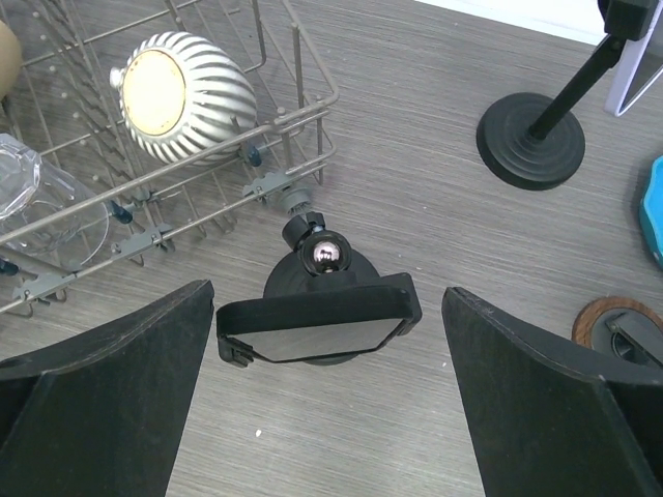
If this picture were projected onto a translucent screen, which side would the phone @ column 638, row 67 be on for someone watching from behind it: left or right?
left
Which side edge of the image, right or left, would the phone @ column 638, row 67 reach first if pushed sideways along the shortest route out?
right
